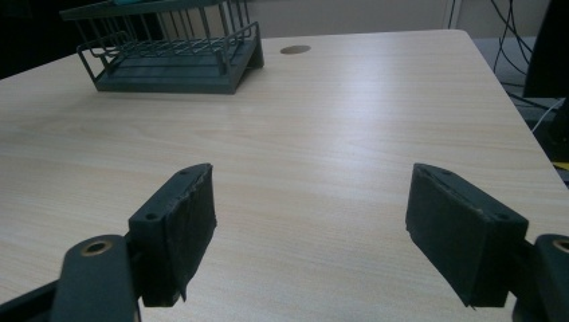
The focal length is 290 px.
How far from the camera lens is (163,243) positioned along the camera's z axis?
6.4cm

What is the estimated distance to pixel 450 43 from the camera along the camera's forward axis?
46.0 centimetres

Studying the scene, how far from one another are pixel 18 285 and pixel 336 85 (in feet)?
1.140

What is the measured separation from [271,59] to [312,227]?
1.215ft

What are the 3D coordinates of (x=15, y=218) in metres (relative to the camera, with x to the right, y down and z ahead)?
(-0.216, 0.046, 0.233)

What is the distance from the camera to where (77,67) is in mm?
603

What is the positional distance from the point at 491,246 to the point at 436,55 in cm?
43.5

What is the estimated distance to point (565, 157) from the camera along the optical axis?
95.5cm

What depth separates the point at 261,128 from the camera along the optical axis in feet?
0.992

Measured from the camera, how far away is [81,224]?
217 millimetres

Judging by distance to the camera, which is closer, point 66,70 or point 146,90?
point 146,90

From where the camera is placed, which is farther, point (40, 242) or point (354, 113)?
point (354, 113)

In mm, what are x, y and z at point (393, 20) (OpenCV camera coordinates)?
(581, -741, 1535)

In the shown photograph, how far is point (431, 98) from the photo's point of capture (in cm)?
31.6

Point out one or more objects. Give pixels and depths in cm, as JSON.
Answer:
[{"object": "rack", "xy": [175, 57], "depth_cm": 45.8}]

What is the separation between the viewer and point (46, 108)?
435 mm

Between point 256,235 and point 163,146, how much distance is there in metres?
0.162

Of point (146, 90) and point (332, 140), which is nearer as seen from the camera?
point (332, 140)
